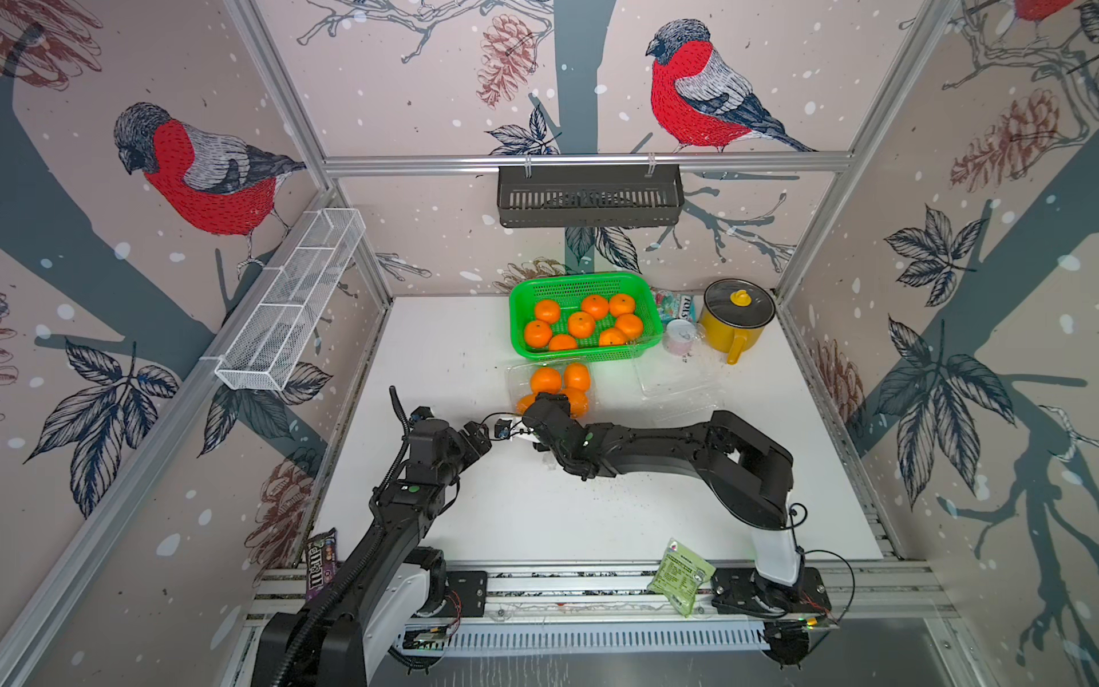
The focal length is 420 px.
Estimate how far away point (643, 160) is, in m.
0.93
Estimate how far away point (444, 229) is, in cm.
111.3
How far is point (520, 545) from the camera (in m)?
0.81
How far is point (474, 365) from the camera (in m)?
1.07
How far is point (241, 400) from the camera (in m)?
0.74
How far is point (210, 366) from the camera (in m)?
0.63
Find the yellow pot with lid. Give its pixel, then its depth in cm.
(735, 311), 102.6 cm
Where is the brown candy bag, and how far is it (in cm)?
(322, 549), 78.7 cm
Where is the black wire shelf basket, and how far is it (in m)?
(533, 196), 1.078 m
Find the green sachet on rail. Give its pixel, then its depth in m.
(676, 579), 0.754 m
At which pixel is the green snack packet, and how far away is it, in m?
(674, 304), 1.160 m
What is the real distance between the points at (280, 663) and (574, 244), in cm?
98.6
